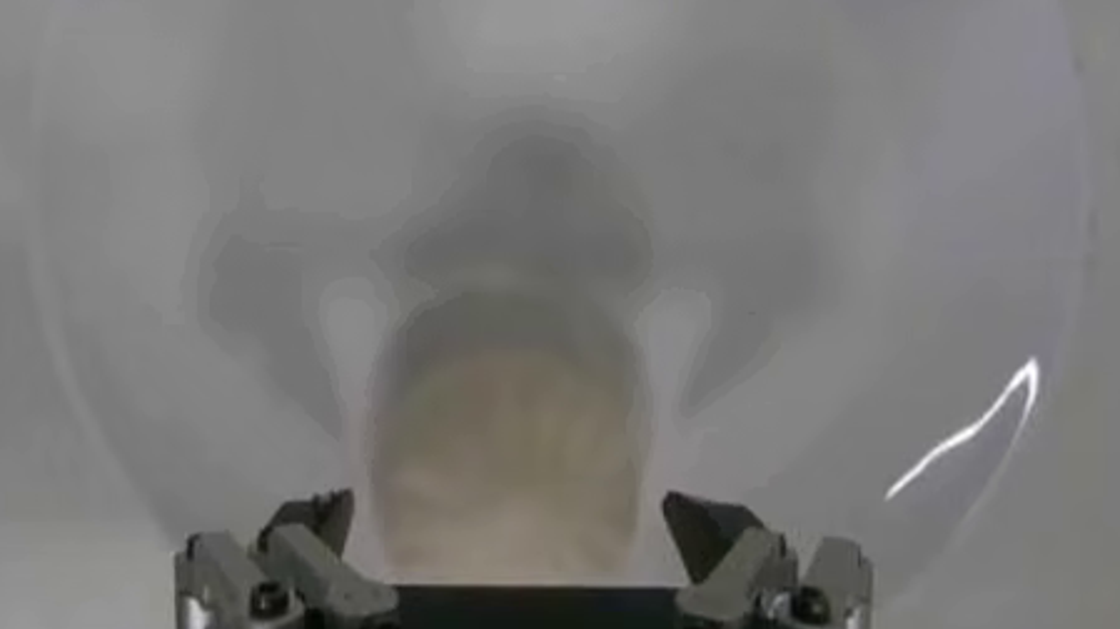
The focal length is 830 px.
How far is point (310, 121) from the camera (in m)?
0.253
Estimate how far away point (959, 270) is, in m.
0.270
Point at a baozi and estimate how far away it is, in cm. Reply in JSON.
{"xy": [507, 440], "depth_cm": 25.7}
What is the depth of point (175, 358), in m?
0.250
